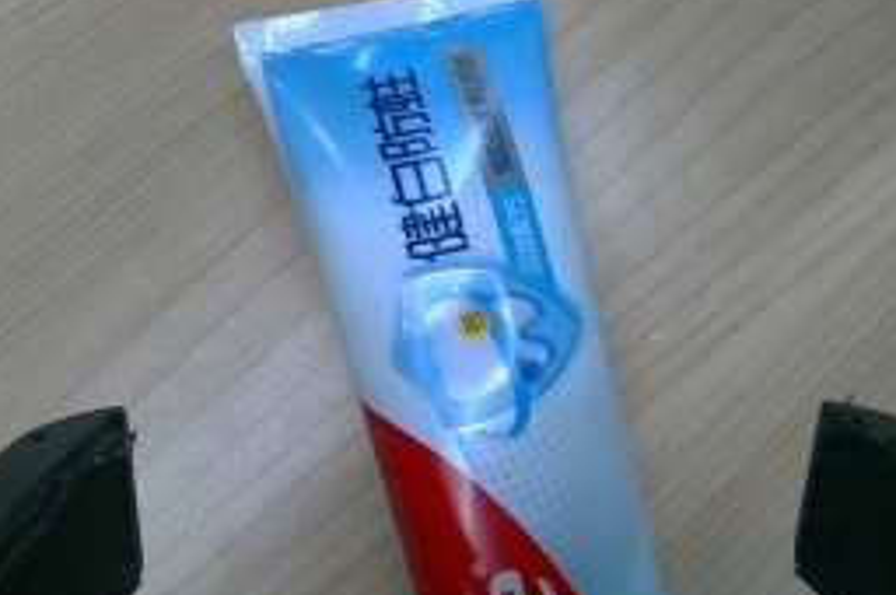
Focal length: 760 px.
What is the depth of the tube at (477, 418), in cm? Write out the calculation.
Physical size ≈ 4.1 cm
Edges: (373, 441), (615, 388)
Size in the image = √((615 − 373)² + (441 − 388)²) = 248 px
Depth = focal length × physical size / size in the image = 760 × 4.1 / 248 = 12.6 cm
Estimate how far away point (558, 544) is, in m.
0.12
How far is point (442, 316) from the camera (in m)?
0.12
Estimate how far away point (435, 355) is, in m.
0.12
